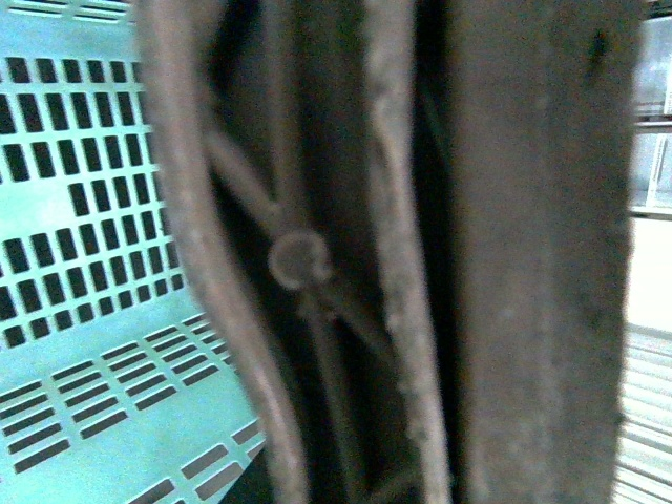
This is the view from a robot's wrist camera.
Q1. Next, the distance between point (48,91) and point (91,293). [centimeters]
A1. About 11.8 centimeters.

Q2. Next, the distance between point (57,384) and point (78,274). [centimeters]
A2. About 6.6 centimeters.

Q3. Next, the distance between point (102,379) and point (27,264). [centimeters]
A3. About 7.9 centimeters.

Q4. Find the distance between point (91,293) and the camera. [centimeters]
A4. About 26.1 centimeters.

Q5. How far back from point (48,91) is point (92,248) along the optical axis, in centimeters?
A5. About 3.5 centimeters.

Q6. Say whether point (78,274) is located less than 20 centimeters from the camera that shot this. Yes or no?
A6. No.

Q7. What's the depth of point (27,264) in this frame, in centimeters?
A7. About 23.5 centimeters.

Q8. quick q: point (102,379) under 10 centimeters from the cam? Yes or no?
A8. No.

